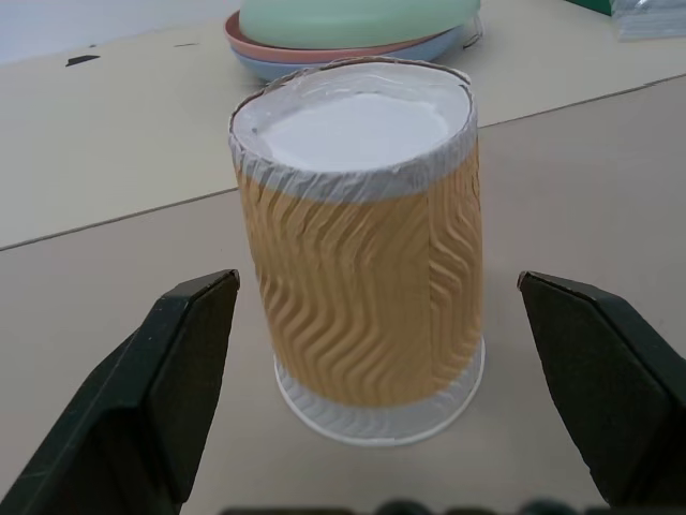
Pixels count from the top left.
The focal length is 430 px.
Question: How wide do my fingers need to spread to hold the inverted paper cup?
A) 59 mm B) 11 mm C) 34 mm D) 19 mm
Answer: A)

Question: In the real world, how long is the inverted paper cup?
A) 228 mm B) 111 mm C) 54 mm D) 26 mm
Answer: B)

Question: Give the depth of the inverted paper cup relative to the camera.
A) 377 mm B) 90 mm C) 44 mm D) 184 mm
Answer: B)

